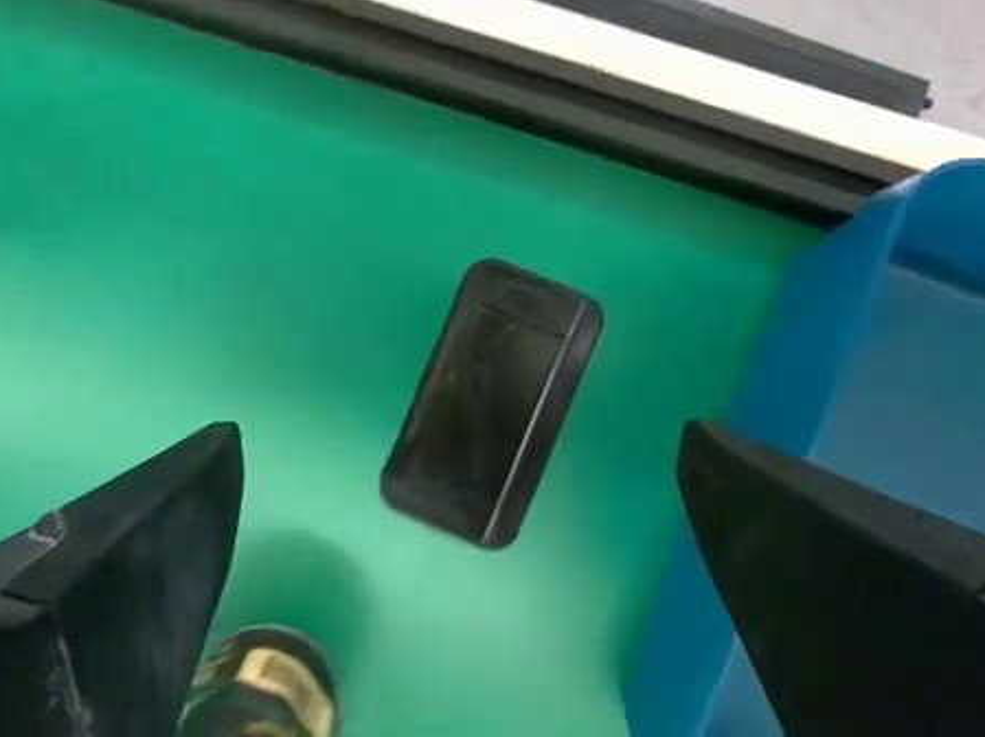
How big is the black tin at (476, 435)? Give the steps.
Actual size ≈ 5.7 cm
Endpoints: (438, 527), (544, 277)
Apparent size = sqrt((544 - 438)^2 + (527 - 277)^2) = 272 px
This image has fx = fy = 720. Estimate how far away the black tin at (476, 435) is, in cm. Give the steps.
Distance = focal length * actual size / apparent size = 720 * 5.7 / 272 = 15.1 cm
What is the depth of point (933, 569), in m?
0.065
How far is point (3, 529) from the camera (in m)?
0.238
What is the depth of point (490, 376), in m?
0.149
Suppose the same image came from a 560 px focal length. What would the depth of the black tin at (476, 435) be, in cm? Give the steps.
Distance = focal length * actual size / apparent size = 560 * 5.7 / 272 = 11.7 cm
